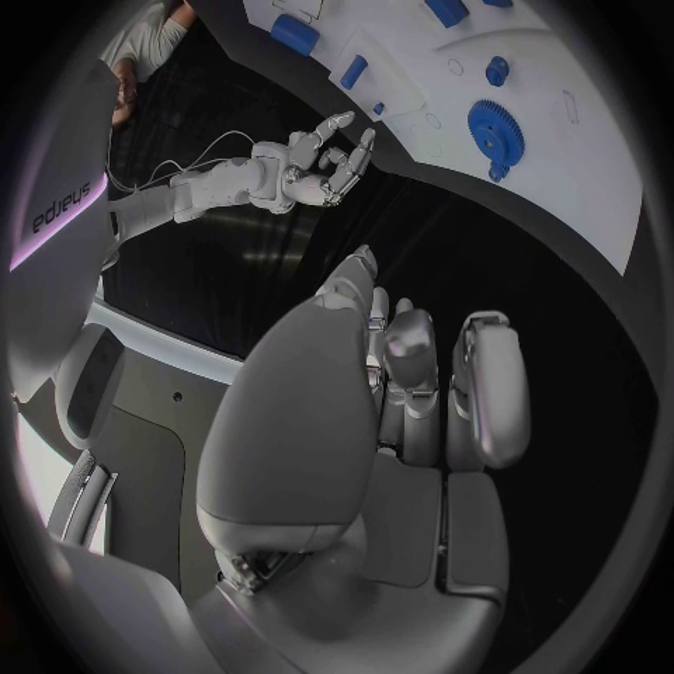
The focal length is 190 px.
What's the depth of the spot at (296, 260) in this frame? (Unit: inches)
About 31.4 inches from the camera.
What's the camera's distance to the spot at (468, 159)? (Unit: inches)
That's 6.9 inches.
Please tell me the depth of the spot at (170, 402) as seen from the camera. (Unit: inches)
Approximately 36.5 inches.
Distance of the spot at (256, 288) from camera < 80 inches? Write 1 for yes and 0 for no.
1
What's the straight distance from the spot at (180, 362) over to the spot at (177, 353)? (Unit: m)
Somewhere around 0.074 metres.
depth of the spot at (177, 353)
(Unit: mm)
1062 millimetres or so.
